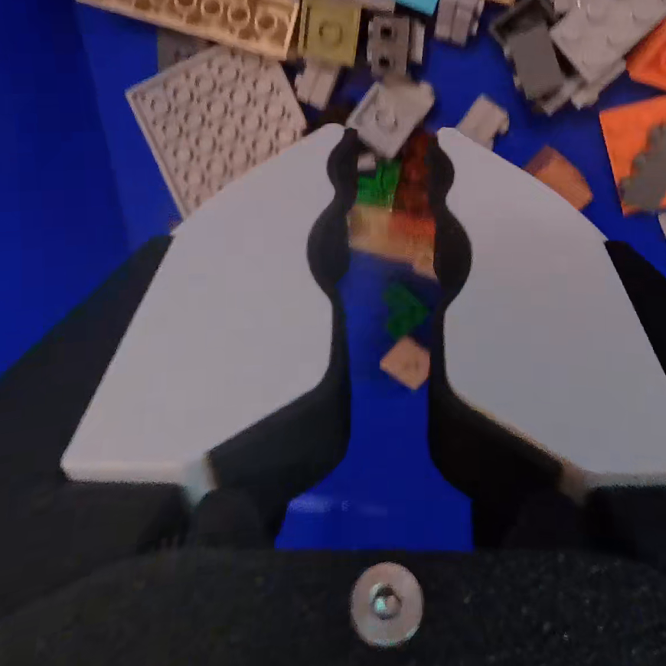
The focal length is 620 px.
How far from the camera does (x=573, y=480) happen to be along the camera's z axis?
2.60 inches

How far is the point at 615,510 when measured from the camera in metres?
0.064

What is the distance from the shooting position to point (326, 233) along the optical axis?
9.8 centimetres

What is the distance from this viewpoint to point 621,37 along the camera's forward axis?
0.423ft

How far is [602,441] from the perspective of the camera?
2.69 inches

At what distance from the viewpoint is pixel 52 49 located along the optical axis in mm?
177

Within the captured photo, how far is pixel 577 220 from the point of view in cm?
9.4

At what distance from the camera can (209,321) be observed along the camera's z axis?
0.083 metres

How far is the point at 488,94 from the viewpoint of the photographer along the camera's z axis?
0.165 m

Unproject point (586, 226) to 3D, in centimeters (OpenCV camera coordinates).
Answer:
(4.1, -1.7, 9.3)
